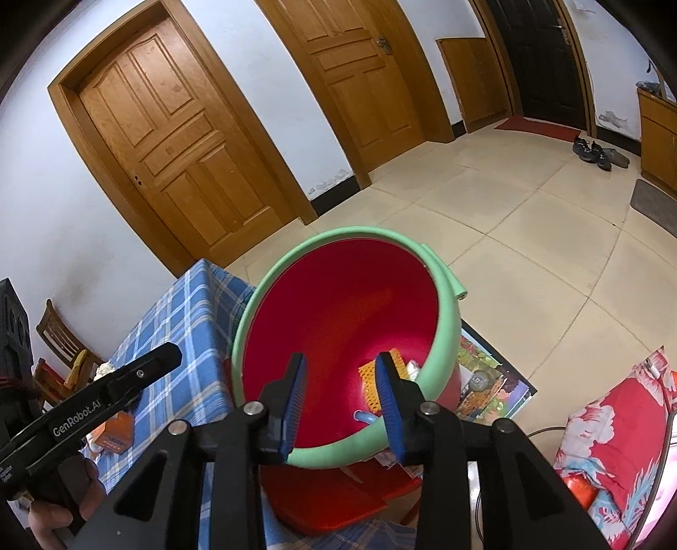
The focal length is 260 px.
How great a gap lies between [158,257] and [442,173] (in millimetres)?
1847

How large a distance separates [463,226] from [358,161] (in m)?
0.882

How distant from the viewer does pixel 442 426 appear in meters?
0.068

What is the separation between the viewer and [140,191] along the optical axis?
1.237m

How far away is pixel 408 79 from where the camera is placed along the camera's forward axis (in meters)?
1.475

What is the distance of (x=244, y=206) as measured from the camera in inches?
63.75

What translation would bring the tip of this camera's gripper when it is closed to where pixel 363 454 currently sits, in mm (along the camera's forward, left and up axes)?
(14, -14, -66)

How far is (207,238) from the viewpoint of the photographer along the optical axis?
1.622 meters

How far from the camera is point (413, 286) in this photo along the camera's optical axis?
0.294 meters

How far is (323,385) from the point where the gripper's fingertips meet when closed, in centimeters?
28.8

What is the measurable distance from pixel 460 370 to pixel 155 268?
169.3 centimetres

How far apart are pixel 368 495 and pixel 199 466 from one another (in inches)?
11.27

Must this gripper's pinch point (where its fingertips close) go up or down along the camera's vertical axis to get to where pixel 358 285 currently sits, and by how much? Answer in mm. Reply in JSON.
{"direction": "up", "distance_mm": 48}

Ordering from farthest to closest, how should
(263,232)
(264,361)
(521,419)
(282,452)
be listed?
(263,232) → (521,419) → (264,361) → (282,452)

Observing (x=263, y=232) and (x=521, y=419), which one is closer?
(x=521, y=419)

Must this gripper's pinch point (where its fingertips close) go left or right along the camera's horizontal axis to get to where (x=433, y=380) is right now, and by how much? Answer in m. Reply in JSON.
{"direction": "right", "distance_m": 0.058}

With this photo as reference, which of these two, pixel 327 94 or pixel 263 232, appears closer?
pixel 327 94

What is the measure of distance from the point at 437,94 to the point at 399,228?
130.9 cm

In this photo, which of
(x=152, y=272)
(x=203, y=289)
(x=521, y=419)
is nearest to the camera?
(x=203, y=289)

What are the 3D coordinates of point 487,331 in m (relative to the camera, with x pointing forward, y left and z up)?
(0.685, -0.446, -0.113)

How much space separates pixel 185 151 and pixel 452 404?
1812mm

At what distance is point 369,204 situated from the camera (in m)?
1.493

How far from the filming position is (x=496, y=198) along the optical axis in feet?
3.440

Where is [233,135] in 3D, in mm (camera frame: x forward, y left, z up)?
(1325, 667, 1004)

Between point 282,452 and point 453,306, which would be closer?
point 282,452

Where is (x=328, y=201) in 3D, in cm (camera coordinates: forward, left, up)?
(161.9, 6.7, 60.3)

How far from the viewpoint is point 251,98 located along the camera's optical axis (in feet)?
3.536
